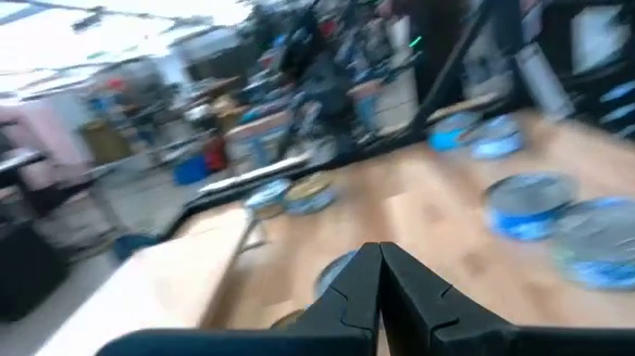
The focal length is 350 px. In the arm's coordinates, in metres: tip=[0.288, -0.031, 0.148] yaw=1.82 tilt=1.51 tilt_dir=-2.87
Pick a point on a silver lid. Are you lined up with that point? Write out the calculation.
Silver lid: at (527, 194)
Going straight down, the gripper lands: below the picture
Error right in the picture: about 0.137 m
Error up in the picture: about 0.246 m
Picture right, in the arm's axes = (cos(yaw), sin(yaw)) = (cos(1.82), sin(1.82)) = (-0.247, 0.969)
Picture up, in the arm's axes = (-sin(yaw), cos(yaw)) = (-0.969, -0.247)
Move = error right * picture right + error up * picture up = 0.137 * (-0.247, 0.969) + 0.246 * (-0.969, -0.247) = (-0.272, 0.072) m
Target = tip + move = (0.288, -0.031) + (-0.272, 0.072) = (0.016, 0.041) m
Distance to move = sqrt((-0.272)^2 + 0.072^2) = 0.281 m
Lined up (within 0.02 m)? 0.281 >= 0.02, so no
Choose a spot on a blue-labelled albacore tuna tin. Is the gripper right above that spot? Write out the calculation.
Blue-labelled albacore tuna tin: at (617, 233)
Going straight down, the gripper lands: below the picture
Error right in the picture: about 0.164 m
Error up in the picture: about 0.149 m
Picture right, in the arm's axes = (cos(yaw), sin(yaw)) = (cos(1.82), sin(1.82)) = (-0.247, 0.969)
Picture up, in the arm's axes = (-sin(yaw), cos(yaw)) = (-0.969, -0.247)
Move = error right * picture right + error up * picture up = 0.164 * (-0.247, 0.969) + 0.149 * (-0.969, -0.247) = (-0.185, 0.122) m
Target = tip + move = (0.288, -0.031) + (-0.185, 0.122) = (0.103, 0.091) m
Distance to move = sqrt((-0.185)^2 + 0.122^2) = 0.222 m
Lined up (within 0.02 m)? 0.222 >= 0.02, so no
